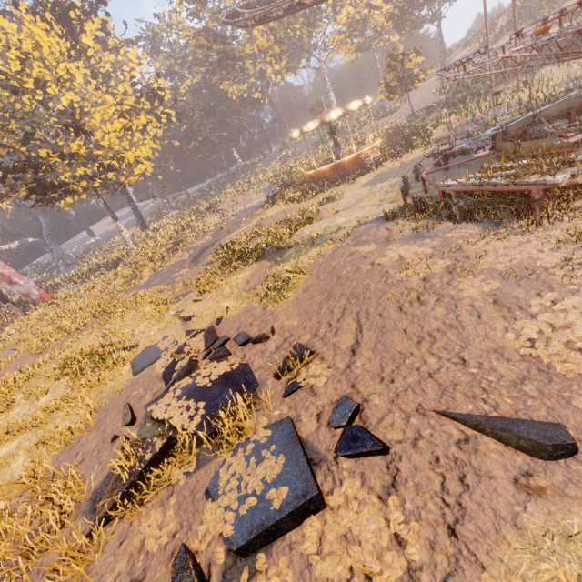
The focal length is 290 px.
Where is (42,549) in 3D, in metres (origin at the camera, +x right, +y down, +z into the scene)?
(-4.23, 4.40, 4.95)

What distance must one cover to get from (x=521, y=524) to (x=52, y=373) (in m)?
13.5

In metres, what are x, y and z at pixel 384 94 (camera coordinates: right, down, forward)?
(11.42, -24.12, 35.66)

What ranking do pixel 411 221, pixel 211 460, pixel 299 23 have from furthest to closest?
pixel 299 23 > pixel 411 221 > pixel 211 460

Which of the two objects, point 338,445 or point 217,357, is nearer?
point 338,445

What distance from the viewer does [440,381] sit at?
476cm

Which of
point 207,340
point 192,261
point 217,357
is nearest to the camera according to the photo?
point 217,357

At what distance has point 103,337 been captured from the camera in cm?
1205

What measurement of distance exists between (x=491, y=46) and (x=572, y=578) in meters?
61.3

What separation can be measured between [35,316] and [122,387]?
22.7 m

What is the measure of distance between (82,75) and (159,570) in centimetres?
4897

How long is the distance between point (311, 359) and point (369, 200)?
1234 cm

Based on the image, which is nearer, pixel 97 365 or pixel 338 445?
pixel 338 445

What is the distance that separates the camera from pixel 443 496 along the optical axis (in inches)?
135

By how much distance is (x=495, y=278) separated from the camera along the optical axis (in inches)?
230

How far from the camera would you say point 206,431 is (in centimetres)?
564

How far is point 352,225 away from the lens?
41.2 ft

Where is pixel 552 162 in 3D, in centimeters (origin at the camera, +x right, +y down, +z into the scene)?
(682, -336, 759)

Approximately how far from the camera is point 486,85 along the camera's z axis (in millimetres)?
29922

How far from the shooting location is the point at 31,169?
20.9 meters

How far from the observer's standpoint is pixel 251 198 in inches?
1690

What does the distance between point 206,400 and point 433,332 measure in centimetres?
497

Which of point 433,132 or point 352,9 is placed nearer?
point 433,132
